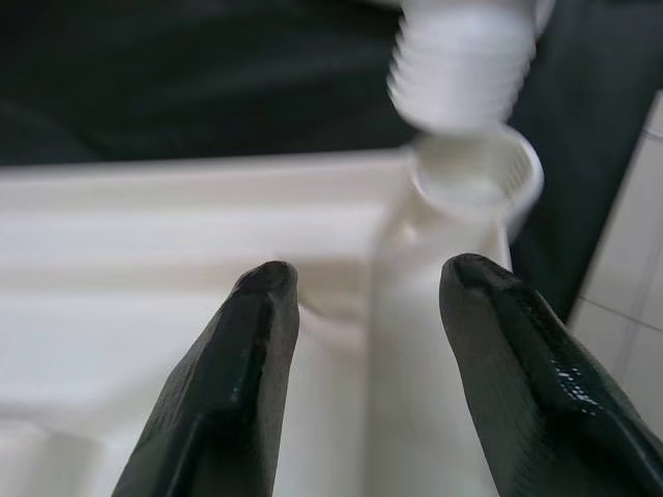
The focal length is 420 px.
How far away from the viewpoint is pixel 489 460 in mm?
73

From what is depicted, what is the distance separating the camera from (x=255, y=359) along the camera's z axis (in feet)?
0.207

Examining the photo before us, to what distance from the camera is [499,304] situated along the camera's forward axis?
72 mm

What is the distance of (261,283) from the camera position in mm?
84

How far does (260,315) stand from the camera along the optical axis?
0.236 feet

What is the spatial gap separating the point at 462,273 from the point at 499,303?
1.6 cm

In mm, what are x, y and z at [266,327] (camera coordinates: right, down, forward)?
(-11, 13, 70)

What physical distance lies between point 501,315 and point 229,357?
0.146ft

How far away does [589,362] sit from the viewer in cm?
6.2

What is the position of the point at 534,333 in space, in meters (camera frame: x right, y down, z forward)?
(0.031, 0.014, 0.067)

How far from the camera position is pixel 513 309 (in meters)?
0.071

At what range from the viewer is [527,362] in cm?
6.4

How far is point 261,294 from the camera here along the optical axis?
3.07 inches

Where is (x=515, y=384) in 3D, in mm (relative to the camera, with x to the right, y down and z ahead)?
(28, 21, 65)
